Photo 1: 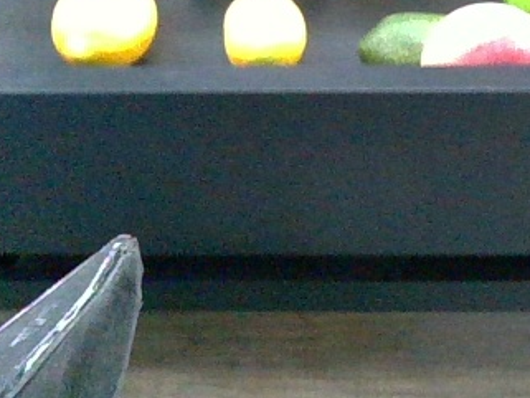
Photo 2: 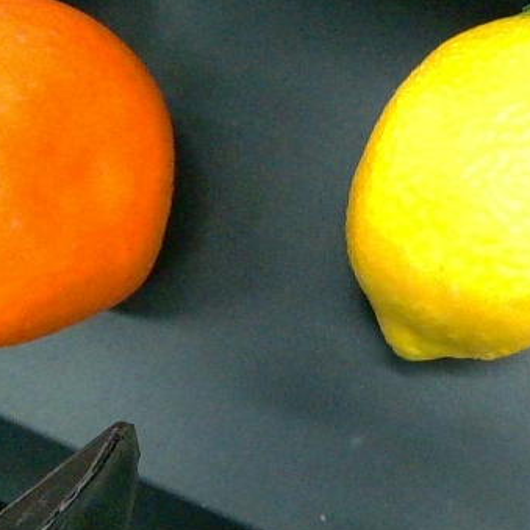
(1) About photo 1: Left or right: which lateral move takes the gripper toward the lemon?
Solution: Left.
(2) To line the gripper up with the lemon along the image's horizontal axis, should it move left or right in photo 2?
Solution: Right.
